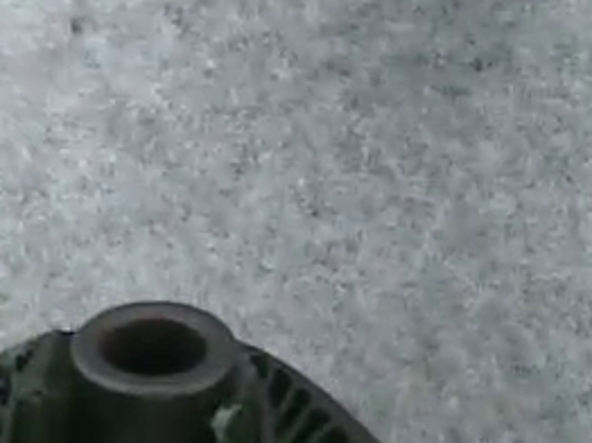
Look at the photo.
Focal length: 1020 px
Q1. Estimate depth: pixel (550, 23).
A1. About 27.2 centimeters.

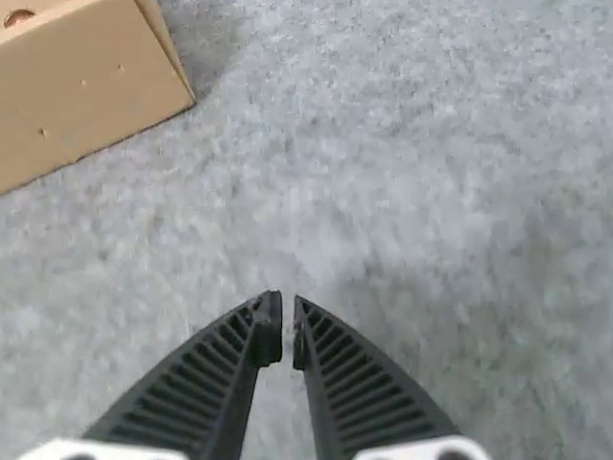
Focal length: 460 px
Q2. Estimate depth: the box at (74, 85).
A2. About 20.3 centimeters.

